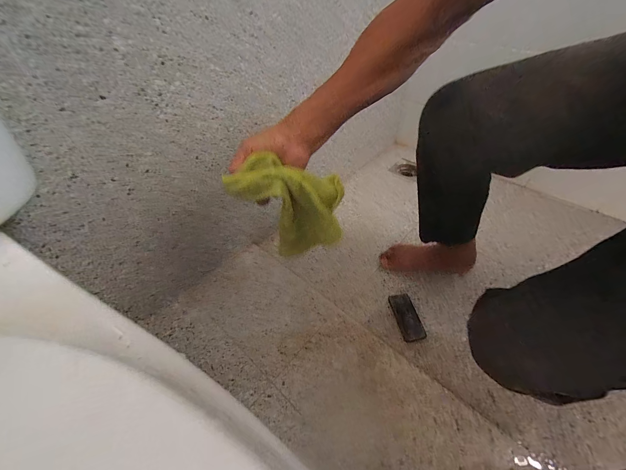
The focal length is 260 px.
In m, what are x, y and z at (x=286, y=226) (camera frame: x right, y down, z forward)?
(-0.042, -0.014, 0.412)

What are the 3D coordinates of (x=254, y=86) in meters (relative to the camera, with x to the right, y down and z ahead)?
(-0.112, -0.281, 0.502)

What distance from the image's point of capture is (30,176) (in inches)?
9.99

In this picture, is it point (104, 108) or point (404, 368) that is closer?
point (104, 108)

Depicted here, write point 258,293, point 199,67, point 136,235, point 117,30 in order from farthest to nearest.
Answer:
point 258,293
point 136,235
point 199,67
point 117,30

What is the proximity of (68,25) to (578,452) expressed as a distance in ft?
3.07

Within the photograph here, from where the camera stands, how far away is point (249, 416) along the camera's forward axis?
5.74 inches

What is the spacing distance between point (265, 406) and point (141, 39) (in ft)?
1.91

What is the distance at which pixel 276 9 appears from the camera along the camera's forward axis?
0.46 meters

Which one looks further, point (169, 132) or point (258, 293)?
point (258, 293)

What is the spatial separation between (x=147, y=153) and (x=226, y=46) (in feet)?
0.70

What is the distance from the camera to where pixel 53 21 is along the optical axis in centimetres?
28.1

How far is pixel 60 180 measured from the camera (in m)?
0.35

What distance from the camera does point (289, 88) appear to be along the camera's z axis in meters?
0.57

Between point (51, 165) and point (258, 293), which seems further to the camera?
point (258, 293)

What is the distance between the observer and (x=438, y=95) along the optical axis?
1.275ft

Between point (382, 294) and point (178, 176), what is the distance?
1.681ft

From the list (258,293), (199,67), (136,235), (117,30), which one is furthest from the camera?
(258,293)

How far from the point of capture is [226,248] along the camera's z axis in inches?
25.77

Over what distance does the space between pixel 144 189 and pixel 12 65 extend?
19.4cm

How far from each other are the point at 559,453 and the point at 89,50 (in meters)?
0.90

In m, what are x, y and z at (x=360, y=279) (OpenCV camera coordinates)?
(0.120, 0.114, 0.676)

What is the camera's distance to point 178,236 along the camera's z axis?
53.0 centimetres
